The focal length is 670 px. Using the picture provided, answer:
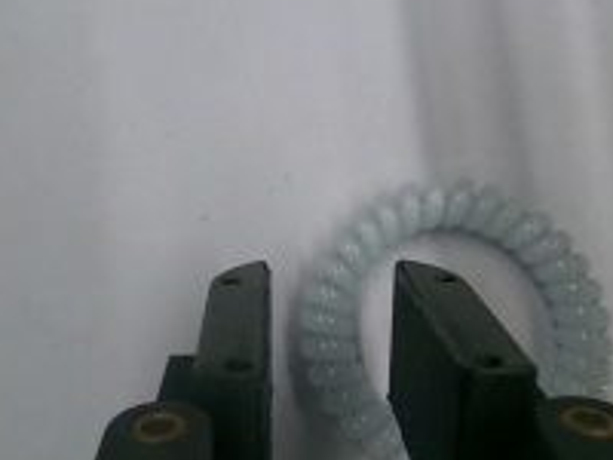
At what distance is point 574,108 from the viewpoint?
0.131 meters

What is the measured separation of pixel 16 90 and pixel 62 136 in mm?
14

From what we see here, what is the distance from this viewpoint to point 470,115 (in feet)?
0.428

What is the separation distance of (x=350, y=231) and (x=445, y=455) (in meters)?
0.057

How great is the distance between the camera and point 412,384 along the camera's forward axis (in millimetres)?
86

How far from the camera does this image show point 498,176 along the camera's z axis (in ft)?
0.420

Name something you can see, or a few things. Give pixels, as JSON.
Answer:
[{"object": "pale blue spiral hair tie", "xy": [329, 323]}]

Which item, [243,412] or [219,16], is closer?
[243,412]

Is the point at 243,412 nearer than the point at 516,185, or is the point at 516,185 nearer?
the point at 243,412

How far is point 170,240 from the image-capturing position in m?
0.124

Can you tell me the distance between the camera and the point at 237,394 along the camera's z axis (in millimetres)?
70

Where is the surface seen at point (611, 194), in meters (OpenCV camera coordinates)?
(0.057, -0.006, 0.127)

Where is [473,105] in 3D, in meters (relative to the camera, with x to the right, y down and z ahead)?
(0.032, -0.024, 0.131)

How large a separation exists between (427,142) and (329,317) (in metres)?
0.038

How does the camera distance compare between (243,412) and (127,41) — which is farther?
(127,41)

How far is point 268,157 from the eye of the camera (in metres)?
0.128

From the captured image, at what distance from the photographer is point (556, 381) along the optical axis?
0.385ft
